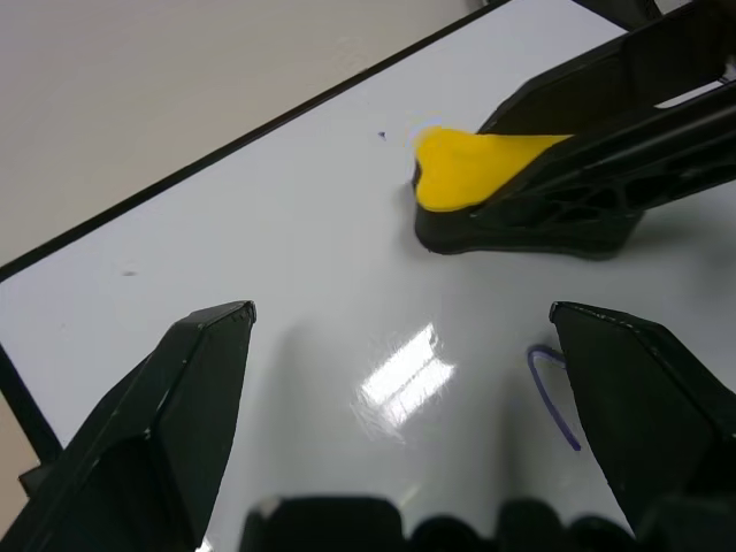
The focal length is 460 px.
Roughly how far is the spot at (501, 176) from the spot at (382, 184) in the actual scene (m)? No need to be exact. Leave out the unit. 0.04
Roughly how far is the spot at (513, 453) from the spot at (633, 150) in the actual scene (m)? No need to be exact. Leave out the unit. 0.08
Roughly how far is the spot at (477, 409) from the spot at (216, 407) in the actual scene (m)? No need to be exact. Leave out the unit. 0.07
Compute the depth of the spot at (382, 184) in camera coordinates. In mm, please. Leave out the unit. 160
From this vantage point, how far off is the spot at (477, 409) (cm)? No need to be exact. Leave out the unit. 12
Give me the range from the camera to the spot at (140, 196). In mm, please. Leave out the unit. 156
